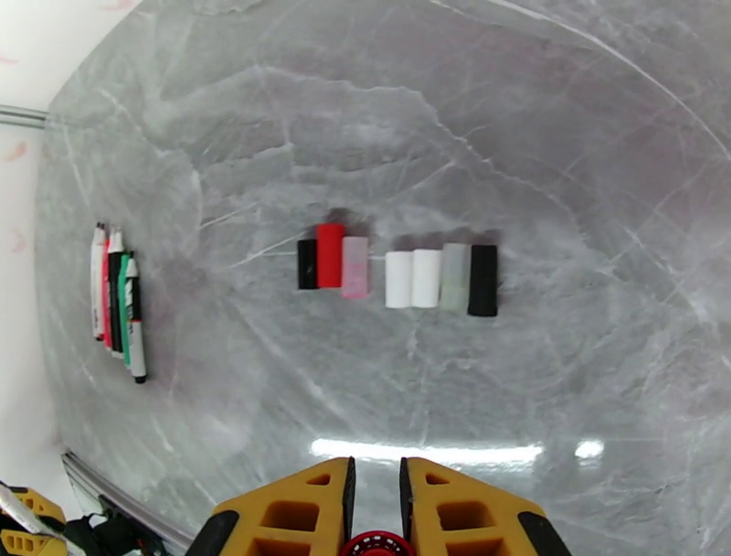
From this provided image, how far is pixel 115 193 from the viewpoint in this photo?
34.9 cm

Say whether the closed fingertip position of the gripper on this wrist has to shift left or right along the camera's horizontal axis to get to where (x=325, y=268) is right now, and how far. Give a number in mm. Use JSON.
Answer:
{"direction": "left", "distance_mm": 32}

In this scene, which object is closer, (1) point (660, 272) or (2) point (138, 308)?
(1) point (660, 272)

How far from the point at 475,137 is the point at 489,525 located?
197 millimetres

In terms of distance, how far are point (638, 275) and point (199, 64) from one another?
1.272 feet

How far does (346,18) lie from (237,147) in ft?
0.425

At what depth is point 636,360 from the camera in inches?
6.94

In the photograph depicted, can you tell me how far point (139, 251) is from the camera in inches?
12.95

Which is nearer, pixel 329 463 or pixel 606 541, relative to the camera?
pixel 329 463

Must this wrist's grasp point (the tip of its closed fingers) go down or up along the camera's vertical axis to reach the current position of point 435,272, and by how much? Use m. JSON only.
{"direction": "up", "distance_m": 0.053}

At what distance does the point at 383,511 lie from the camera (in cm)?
24.1

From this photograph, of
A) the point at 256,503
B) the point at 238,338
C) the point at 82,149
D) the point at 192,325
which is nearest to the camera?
the point at 256,503

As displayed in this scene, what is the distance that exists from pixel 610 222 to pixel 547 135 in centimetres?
6.0

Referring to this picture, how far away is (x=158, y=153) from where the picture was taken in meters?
0.314

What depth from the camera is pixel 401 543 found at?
0.062m

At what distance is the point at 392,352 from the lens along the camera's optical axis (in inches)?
9.14

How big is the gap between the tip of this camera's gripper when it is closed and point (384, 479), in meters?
0.173

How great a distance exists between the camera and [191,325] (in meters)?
0.300

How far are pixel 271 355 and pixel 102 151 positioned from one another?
0.356 metres

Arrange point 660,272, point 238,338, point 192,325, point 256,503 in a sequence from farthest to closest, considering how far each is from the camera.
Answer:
point 192,325
point 238,338
point 660,272
point 256,503

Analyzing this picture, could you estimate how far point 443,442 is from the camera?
0.222 m

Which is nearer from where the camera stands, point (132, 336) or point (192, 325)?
point (192, 325)

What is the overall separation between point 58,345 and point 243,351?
463 millimetres

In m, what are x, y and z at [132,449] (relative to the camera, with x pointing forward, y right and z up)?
(0.370, -0.305, -0.211)

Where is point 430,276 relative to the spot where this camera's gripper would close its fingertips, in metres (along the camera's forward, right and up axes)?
(0.117, 0.027, 0.051)

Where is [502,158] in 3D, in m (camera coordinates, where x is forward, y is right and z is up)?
(0.201, 0.071, 0.068)

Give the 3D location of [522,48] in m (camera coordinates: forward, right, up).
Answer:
(0.190, 0.089, 0.141)
